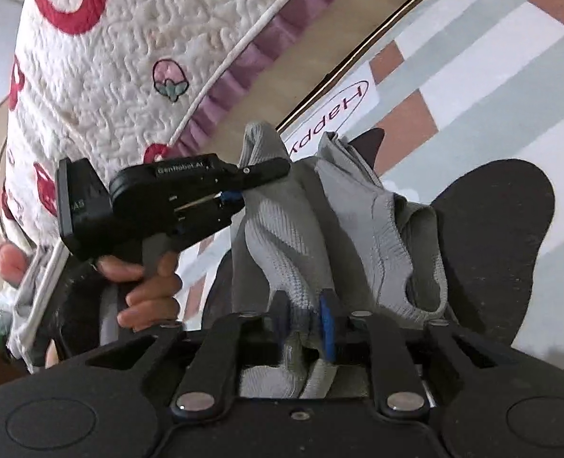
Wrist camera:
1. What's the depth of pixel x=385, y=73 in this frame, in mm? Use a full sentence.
The estimated depth of pixel x=385, y=73 from the camera is 356 millimeters.
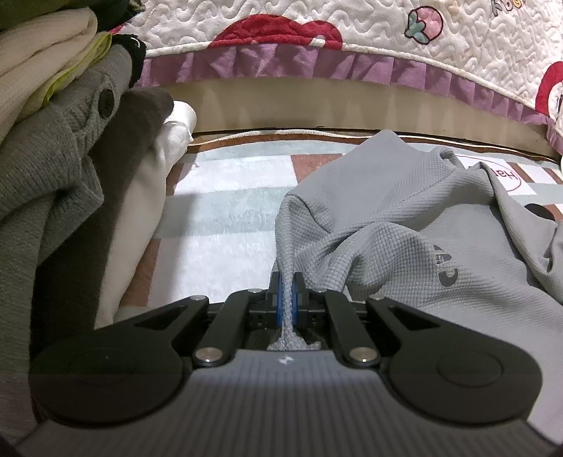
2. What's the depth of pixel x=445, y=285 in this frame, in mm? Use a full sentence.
The estimated depth of pixel x=445, y=285 from the camera is 145 millimeters.
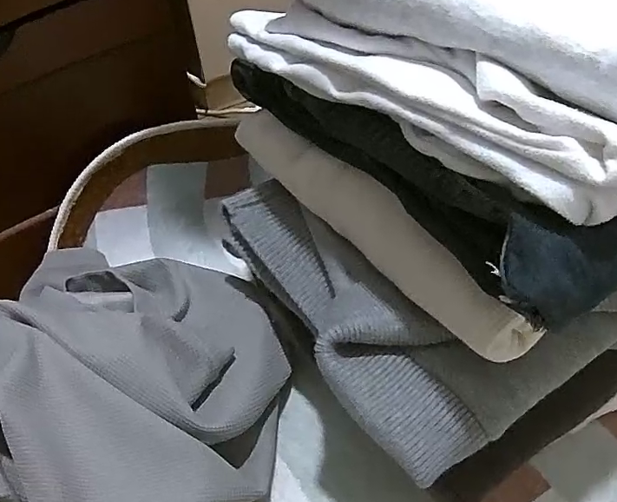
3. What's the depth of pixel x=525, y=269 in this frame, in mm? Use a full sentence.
The estimated depth of pixel x=525, y=269 from the camera is 248 millimeters.
